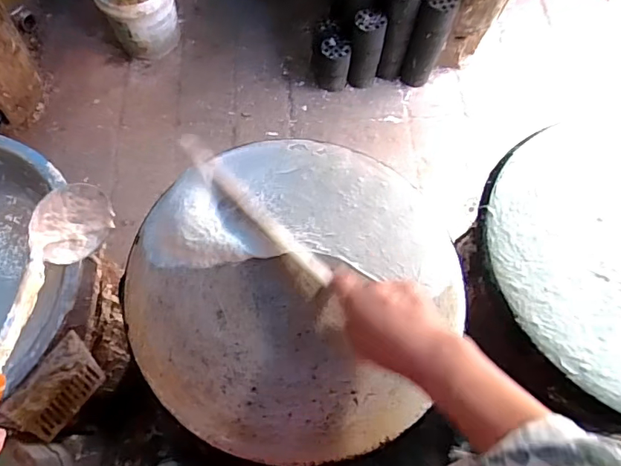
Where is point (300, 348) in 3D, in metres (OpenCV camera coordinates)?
(-0.013, 0.120, 0.521)

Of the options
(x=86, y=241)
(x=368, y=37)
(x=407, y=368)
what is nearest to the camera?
(x=407, y=368)

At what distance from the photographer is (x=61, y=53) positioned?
1809mm

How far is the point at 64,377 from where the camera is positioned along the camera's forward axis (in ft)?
2.611

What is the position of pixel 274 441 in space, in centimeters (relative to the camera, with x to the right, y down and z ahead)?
(-3.7, 20.4, 49.1)

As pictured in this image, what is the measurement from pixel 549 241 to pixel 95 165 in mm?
1415

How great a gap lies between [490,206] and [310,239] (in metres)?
0.223

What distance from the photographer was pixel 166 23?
5.458ft

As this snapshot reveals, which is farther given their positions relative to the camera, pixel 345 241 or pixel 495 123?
pixel 495 123

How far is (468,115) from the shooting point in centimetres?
169.6

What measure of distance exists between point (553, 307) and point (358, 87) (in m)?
1.327

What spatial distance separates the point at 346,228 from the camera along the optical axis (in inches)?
22.84

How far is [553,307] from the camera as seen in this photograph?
550 mm

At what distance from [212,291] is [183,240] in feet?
0.225

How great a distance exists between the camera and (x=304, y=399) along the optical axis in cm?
50.5

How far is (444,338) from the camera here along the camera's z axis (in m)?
0.417

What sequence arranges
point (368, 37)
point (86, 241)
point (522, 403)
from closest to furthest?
point (522, 403) < point (86, 241) < point (368, 37)

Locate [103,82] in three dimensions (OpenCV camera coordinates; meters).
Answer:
(-0.766, -0.555, 1.718)

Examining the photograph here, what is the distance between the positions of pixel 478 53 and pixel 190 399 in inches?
68.03

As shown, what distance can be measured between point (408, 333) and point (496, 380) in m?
0.073

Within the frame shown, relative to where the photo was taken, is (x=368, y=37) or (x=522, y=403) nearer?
(x=522, y=403)

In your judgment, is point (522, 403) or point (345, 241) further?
point (345, 241)

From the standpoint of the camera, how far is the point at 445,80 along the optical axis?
1752 mm
